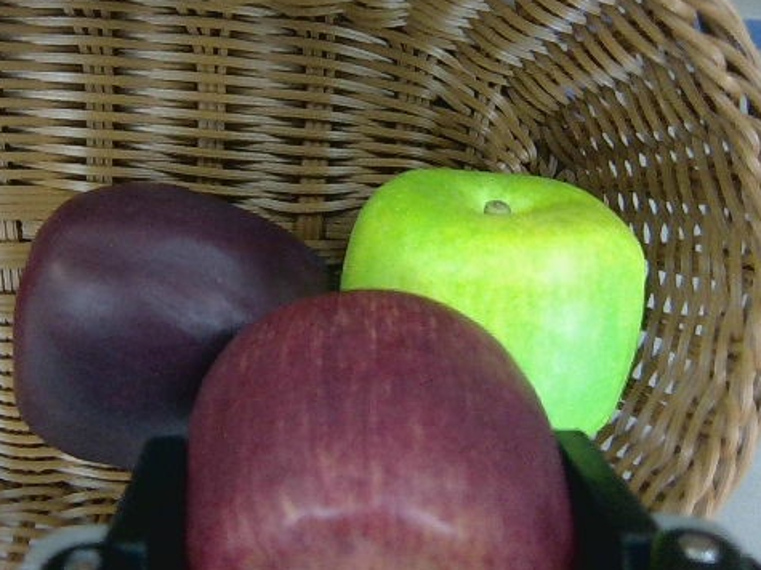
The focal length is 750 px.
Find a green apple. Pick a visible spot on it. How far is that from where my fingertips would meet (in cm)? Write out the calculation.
Where the fingertips would meet: pixel (362, 463), depth ≈ 16.0 cm
Green apple: pixel (523, 252), depth ≈ 17.9 cm
Ahead = object depth - fingertip depth = 17.9 - 16.0 = 1.9 cm
Right of the fingertips ≈ 4.0 cm
Down from the fingertips ≈ -4.4 cm
Distance = √(ahead² + right² + down²) = √(1.9² + 4.0² + (-4.4)²) = 6.2 cm
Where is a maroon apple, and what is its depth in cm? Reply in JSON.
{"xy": [370, 442], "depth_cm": 12.2}
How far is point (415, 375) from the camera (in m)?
0.133
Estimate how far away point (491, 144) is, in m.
0.247
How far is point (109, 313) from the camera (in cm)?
17.8
